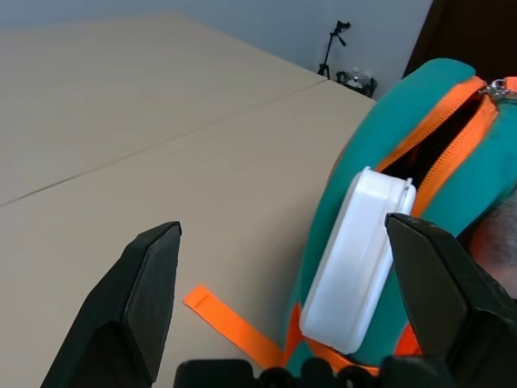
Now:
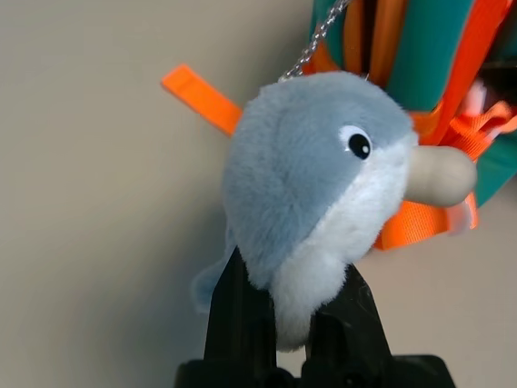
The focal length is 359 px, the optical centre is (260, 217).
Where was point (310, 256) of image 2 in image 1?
out of view
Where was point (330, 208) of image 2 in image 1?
out of view
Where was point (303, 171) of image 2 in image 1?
out of view
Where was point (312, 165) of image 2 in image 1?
out of view
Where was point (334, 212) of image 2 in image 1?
out of view
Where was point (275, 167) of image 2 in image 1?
out of view
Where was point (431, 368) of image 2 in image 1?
on the gripper
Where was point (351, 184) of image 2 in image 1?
out of view
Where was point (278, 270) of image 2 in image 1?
out of view
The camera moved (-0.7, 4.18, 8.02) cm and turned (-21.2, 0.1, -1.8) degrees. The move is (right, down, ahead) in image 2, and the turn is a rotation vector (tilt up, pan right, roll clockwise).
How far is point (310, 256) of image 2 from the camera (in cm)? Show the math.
Match in image 1: out of view, so can't triangulate
Estimated depth ≈ 7.9 cm
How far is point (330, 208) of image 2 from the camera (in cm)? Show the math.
Match in image 1: out of view, so can't triangulate
Estimated depth ≈ 7.8 cm
